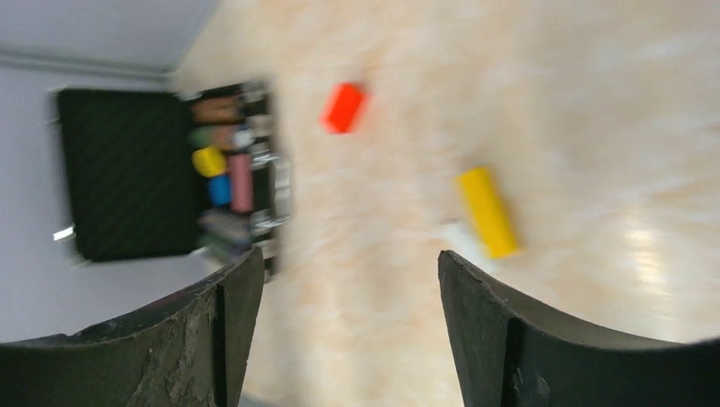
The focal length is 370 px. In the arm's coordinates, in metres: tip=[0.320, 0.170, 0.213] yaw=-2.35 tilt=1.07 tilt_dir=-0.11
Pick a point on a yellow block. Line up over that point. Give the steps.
Yellow block: pixel (483, 203)
Where the gripper would land: (544, 214)
Offset right in the image ~ -0.044 m
Offset up in the image ~ 0.006 m
Image right, in the arm's axes = (cos(yaw), sin(yaw)) = (cos(-2.35), sin(-2.35)) = (-0.703, -0.711)
Image up, in the arm's axes = (-sin(yaw), cos(yaw)) = (0.711, -0.703)
Move = offset right * image right + offset up * image up = -0.044 * (-0.703, -0.711) + 0.006 * (0.711, -0.703) = (0.035, 0.027) m
Goal = tip + move = (0.320, 0.170) + (0.035, 0.027) = (0.355, 0.197) m
Distance to move = sqrt(0.035**2 + 0.027**2) = 0.044 m
Already lined up (within 0.02 m)? 0.044 >= 0.02, so no
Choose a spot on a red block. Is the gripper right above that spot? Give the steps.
Red block: pixel (348, 97)
Where the gripper would land: (544, 214)
Offset right in the image ~ -0.191 m
Offset up in the image ~ 0.107 m
Image right, in the arm's axes = (cos(yaw), sin(yaw)) = (cos(-2.35), sin(-2.35)) = (-0.703, -0.711)
Image up, in the arm's axes = (-sin(yaw), cos(yaw)) = (0.711, -0.703)
Move = offset right * image right + offset up * image up = -0.191 * (-0.703, -0.711) + 0.107 * (0.711, -0.703) = (0.210, 0.061) m
Goal = tip + move = (0.320, 0.170) + (0.210, 0.061) = (0.530, 0.231) m
Distance to move = sqrt(0.210**2 + 0.061**2) = 0.219 m
Lined up (within 0.02 m)? 0.219 >= 0.02, so no
